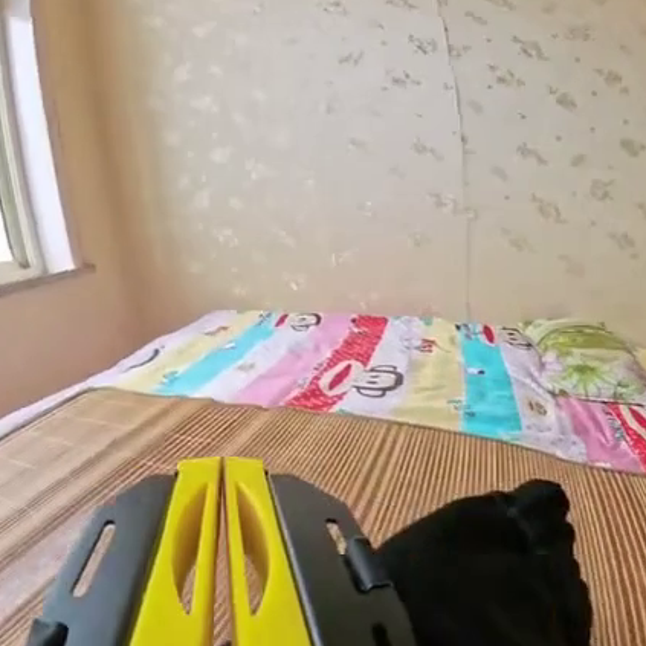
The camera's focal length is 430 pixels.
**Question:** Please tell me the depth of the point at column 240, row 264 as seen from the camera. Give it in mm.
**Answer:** The camera is 1657 millimetres from the point at column 240, row 264.

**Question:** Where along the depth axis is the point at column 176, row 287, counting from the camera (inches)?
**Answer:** Around 69.1 inches.

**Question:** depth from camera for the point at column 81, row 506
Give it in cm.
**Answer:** Looks like 50.1 centimetres.

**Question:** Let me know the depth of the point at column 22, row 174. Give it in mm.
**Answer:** It's roughly 1481 millimetres from the lens.

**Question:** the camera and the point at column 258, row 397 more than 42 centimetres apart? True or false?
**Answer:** True.

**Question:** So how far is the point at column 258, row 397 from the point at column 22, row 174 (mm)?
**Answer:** About 1464 millimetres apart.

